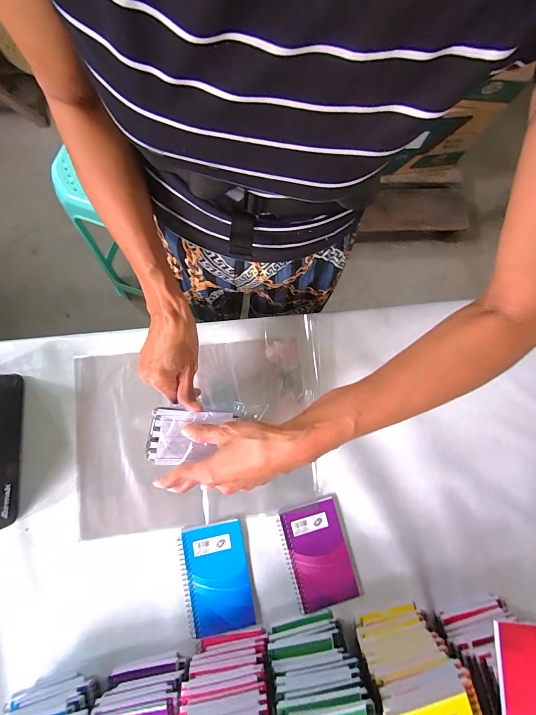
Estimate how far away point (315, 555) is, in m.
0.439
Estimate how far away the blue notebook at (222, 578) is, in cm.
43.2
